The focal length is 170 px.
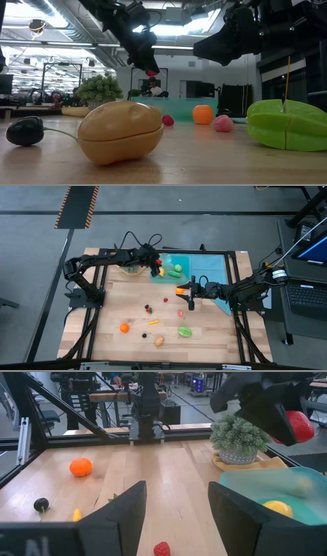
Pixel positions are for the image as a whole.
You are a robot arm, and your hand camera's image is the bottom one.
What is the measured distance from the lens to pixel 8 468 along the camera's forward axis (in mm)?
445

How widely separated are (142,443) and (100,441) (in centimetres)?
14.6

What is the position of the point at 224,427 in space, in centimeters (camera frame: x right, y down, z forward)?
(14.7, -8.6, 39.2)

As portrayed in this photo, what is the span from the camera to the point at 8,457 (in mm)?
504

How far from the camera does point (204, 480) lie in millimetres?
402

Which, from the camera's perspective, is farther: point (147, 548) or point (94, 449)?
point (94, 449)

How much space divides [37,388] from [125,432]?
295 mm

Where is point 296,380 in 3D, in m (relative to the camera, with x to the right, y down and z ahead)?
(0.187, -0.117, 0.229)

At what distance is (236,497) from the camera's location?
81mm

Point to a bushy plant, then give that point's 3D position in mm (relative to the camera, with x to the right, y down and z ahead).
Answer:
(237, 436), at (173, -61, 382)

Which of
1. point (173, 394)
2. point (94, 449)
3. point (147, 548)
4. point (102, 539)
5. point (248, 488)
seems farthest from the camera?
point (173, 394)

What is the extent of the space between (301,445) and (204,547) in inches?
132.60

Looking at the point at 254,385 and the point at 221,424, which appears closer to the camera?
the point at 254,385

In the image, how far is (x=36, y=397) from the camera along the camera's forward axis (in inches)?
19.39

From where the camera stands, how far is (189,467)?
453 millimetres

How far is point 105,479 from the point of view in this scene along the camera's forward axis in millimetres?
408

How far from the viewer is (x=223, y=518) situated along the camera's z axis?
3.37 inches

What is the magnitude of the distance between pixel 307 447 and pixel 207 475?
3.193 metres
